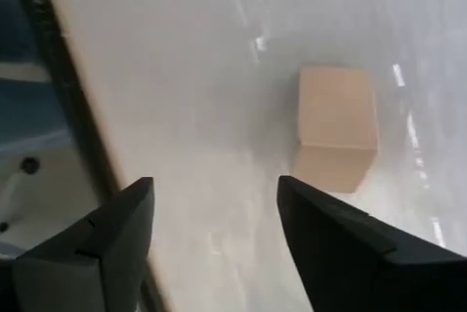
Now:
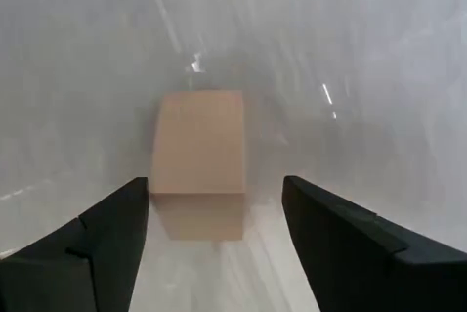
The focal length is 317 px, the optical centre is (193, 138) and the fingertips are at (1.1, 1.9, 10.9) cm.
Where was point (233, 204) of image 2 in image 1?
[358, 159]
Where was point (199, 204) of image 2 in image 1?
[331, 158]
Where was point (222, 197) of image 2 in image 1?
[353, 153]
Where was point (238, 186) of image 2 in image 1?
[368, 143]
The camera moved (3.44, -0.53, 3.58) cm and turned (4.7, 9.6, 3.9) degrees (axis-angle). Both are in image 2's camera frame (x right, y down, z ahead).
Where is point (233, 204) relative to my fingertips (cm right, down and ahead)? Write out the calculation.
Same point in image 1: (358, 159)
Lens distortion: small
With the camera's turn undone = (358, 159) rotated by (-4.7, -9.6, -3.9) degrees = (298, 174)
Disparity in x = 298 - 233 = 65 px
Pixels from centre = 298 - 193 = 105 px
Depth = (focal length × move right - pixels from centre × move ahead) / disparity = (317 × 3.44 - 105 × 3.58) / 65 = (1090.48 - 375.9) / 65 = 714.58 / 65 = 11.0 cm
Right of the camera = (x - centre x) × depth / focal length = (233 - 193) × 11.0 / 317 = 1.4 cm
Down from the camera = (y - centre y) × depth / focal length = (204 - 138) × 11.0 / 317 = 2.3 cm
Offset = (right, down, depth) - fingertips = (1.4, 2.3, 11.0) - (1.1, 1.9, 10.9) = (0.3, 0.4, 0.1) cm
Between the fingers? yes
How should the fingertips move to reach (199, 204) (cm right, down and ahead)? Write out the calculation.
Same point in image 1: (331, 158)
Lens distortion: small
With the camera's turn undone = (331, 158) rotated by (-4.7, -9.6, -3.9) degrees = (274, 175)
Disparity in x = 274 - 199 = 75 px
Pixels from centre = 274 - 193 = 81 px
Depth = (focal length × move right - pixels from centre × move ahead) / disparity = (317 × 3.44 - 81 × 3.58) / 75 = (1090.48 - 289.98) / 75 = 800.5 / 75 = 10.7 cm
Right of the camera = (x - centre x) × depth / focal length = (199 - 193) × 10.7 / 317 = 0.2 cm
Down from the camera = (y - centre y) × depth / focal length = (204 - 138) × 10.7 / 317 = 2.2 cm
Offset = (right, down, depth) - fingertips = (0.2, 2.2, 10.7) - (1.1, 1.9, 10.9) = (-0.9, 0.3, -0.2) cm
Between the fingers? yes
